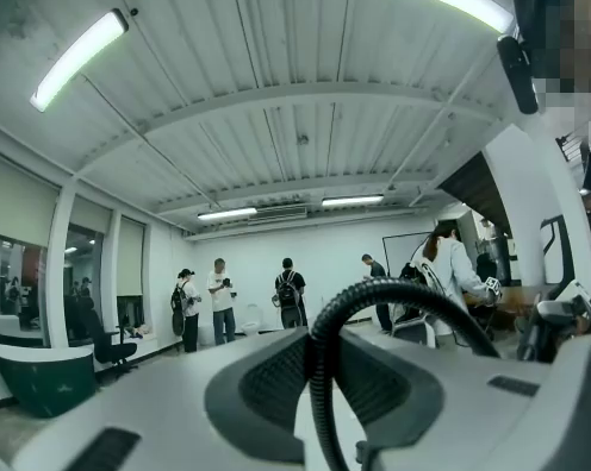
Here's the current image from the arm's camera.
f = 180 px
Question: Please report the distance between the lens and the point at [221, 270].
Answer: Maybe 313 cm.

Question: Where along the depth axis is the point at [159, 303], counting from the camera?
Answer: About 301 cm.

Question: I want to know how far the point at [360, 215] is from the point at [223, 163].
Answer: About 292 cm apart.

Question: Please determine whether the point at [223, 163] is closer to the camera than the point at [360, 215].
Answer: Yes

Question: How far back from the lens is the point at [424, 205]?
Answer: Estimated at 361 cm.

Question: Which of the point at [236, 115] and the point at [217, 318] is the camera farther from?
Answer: The point at [217, 318] lies farther out.

